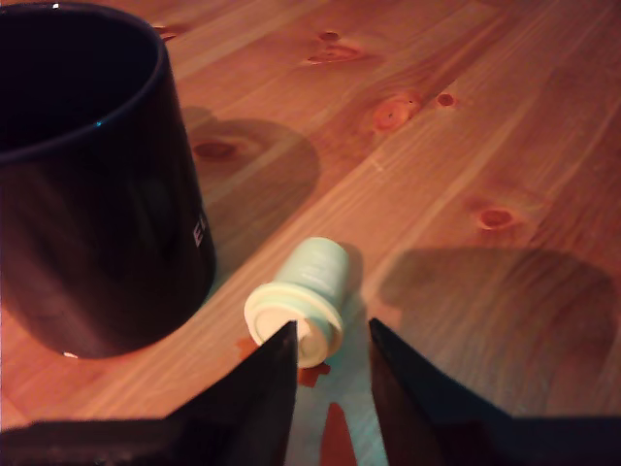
So is the surface at column 401, row 49 further from the camera than 10 cm, would you say?

yes

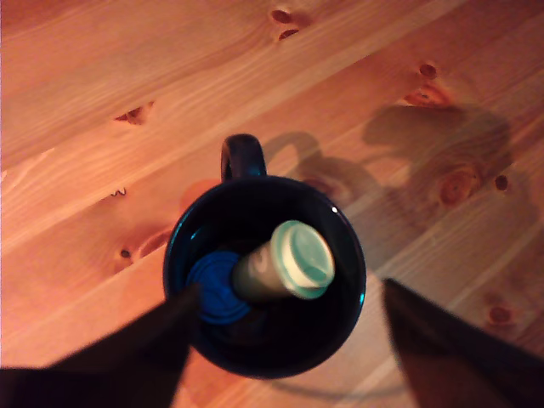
So is the mint capsule near column 285, row 263 further from the camera than 10 cm, would you say?

yes

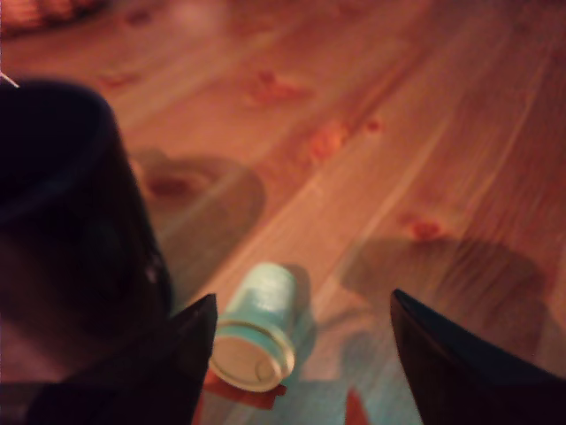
So is the table near column 398, row 133 further from the camera than 43 cm, would you say?

no

